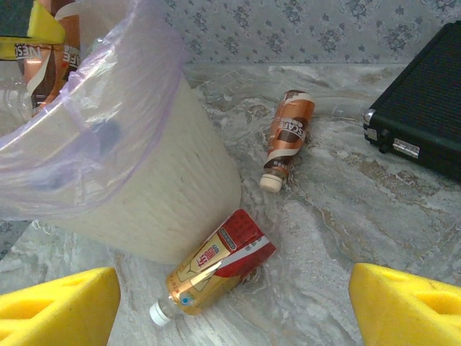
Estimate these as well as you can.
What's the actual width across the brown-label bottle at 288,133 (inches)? ~2.1 inches
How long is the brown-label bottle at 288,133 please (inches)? ~6.5 inches
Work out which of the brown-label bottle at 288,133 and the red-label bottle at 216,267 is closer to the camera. the red-label bottle
